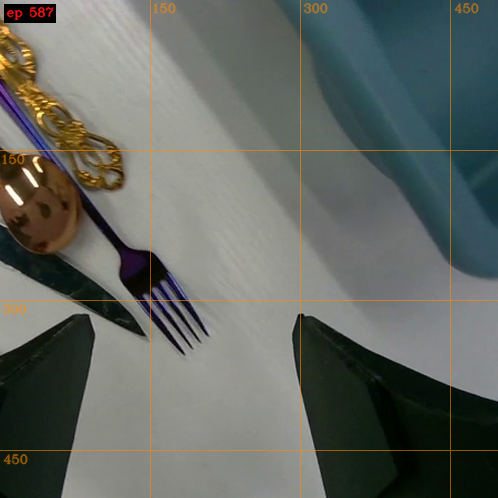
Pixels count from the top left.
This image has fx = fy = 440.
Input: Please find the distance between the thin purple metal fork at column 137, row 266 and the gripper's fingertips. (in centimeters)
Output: about 9.0 centimeters
